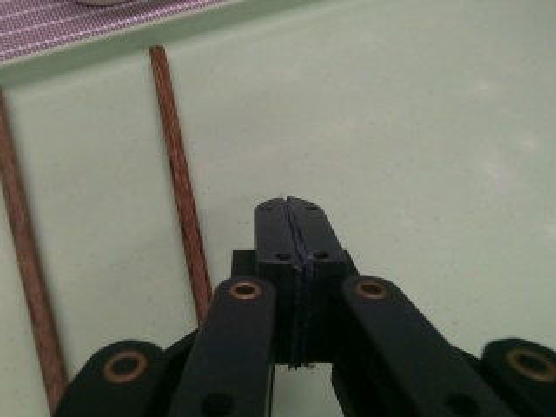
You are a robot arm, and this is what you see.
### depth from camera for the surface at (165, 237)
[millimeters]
128 millimeters

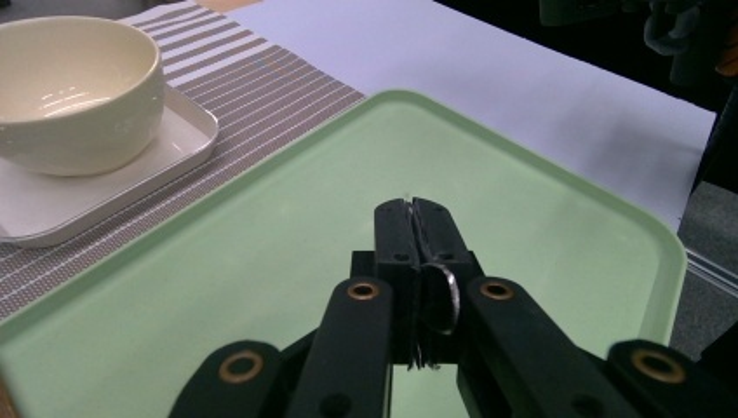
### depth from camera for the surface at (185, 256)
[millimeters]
226 millimeters

